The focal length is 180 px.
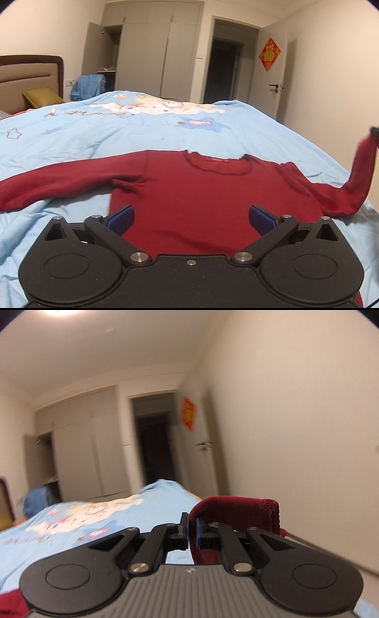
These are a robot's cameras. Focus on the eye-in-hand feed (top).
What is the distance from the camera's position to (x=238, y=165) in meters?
0.44

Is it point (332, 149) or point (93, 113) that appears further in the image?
point (332, 149)

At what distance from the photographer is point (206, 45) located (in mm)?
2342

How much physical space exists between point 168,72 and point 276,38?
170.8 cm

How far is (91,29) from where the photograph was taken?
6.170ft

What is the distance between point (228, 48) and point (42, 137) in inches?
172.06

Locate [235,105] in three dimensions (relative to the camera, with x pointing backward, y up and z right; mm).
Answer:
(-1413, 483, 372)

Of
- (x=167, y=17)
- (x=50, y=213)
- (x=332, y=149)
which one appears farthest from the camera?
(x=167, y=17)

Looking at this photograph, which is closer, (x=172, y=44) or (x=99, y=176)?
(x=99, y=176)

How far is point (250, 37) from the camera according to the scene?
299.7 cm

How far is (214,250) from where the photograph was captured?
0.638 ft

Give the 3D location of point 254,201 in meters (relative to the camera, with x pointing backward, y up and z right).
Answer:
(-0.295, -0.069, 0.111)

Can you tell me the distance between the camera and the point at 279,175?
39.4 centimetres

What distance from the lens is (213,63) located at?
3.77m

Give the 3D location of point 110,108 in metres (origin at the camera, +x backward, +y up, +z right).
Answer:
(-1.037, 0.358, -0.533)

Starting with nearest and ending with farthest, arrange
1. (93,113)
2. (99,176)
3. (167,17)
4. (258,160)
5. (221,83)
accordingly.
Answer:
(99,176), (258,160), (93,113), (167,17), (221,83)

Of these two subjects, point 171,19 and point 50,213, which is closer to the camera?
point 50,213

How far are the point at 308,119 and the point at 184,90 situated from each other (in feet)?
6.18

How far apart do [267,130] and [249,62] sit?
11.392 feet

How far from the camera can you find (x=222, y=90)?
408.1 centimetres

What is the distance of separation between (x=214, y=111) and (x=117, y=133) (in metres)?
0.80

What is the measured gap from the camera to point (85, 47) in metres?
1.96

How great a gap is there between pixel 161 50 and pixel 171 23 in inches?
20.23
